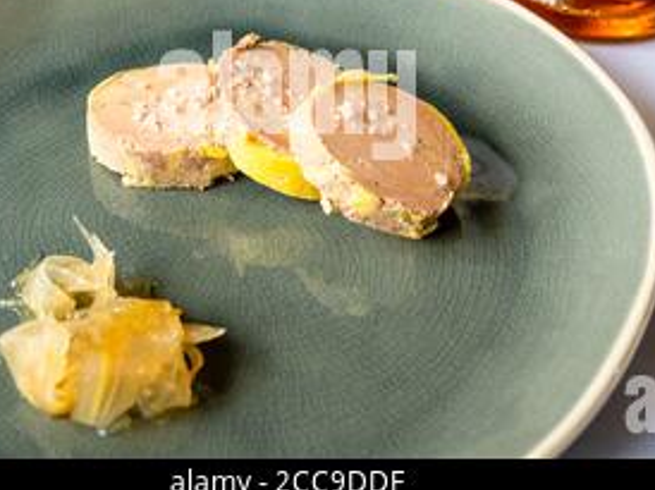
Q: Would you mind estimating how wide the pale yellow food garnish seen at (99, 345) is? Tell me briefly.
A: The pale yellow food garnish seen at (99, 345): about 4.9 centimetres.
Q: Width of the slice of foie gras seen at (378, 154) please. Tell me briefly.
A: My estimate is 4.9 centimetres.
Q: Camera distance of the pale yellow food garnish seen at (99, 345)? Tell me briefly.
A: The pale yellow food garnish seen at (99, 345) sits about 53.1 centimetres away.
